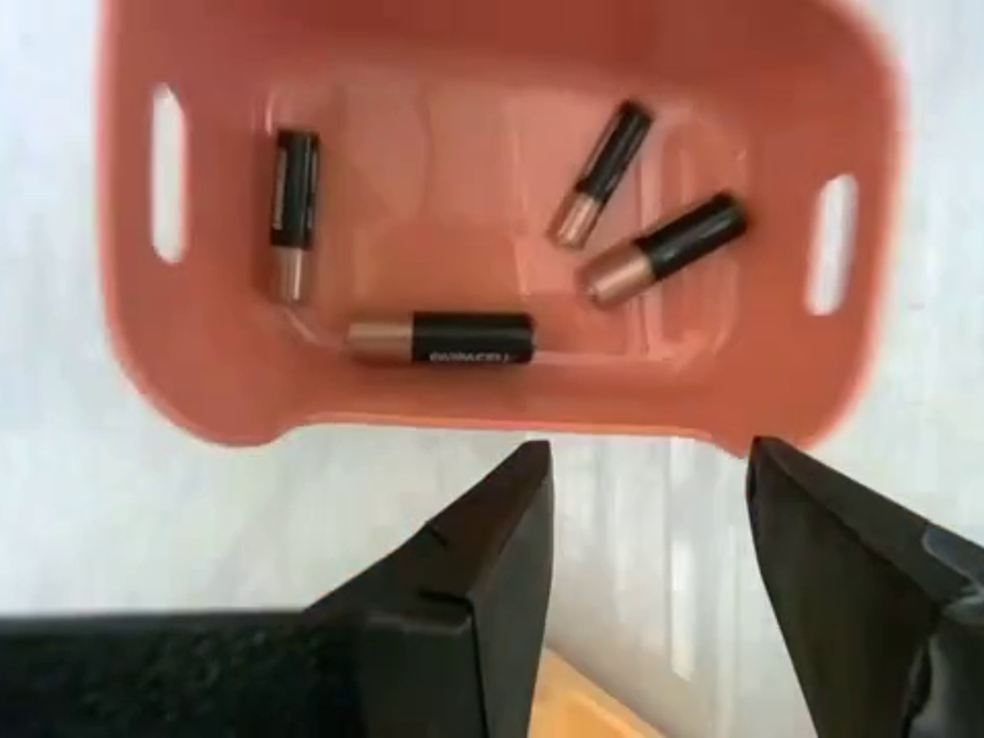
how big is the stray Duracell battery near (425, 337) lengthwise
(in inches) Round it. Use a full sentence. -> Taking its longest dimension, the stray Duracell battery near (425, 337) measures about 2 in.
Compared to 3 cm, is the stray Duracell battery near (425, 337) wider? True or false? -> False.
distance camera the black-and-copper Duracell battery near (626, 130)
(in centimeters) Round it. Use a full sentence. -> From the lens, the black-and-copper Duracell battery near (626, 130) is about 18 cm away.
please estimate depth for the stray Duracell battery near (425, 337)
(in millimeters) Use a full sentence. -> The stray Duracell battery near (425, 337) appears at a camera distance of 173 mm.
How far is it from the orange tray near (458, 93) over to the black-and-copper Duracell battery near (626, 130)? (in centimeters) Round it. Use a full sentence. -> In the real scene, the orange tray near (458, 93) and the black-and-copper Duracell battery near (626, 130) are separated by 4 cm, point to point.
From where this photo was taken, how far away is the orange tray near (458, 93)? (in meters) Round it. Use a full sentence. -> From the lens, the orange tray near (458, 93) is about 0.17 m away.
